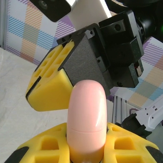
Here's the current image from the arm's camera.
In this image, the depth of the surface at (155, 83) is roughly 69.2 cm.
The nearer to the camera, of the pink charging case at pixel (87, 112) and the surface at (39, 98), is the pink charging case at pixel (87, 112).
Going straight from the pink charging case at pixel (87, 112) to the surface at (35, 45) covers 78.5 cm.
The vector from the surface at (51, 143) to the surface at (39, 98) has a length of 4.3 cm.
